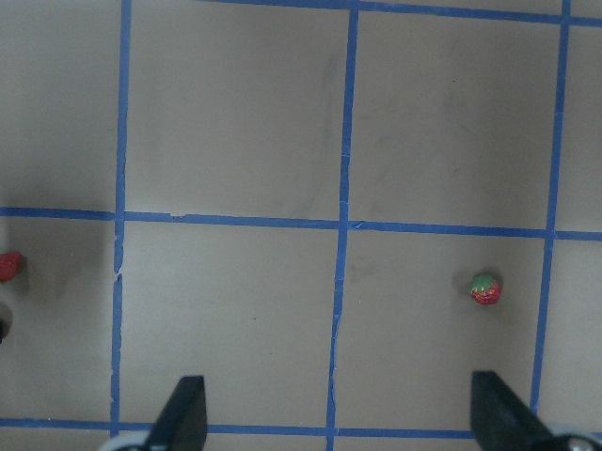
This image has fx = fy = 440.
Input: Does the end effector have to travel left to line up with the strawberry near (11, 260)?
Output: Yep
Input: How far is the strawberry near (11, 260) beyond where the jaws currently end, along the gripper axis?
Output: 0.291 m
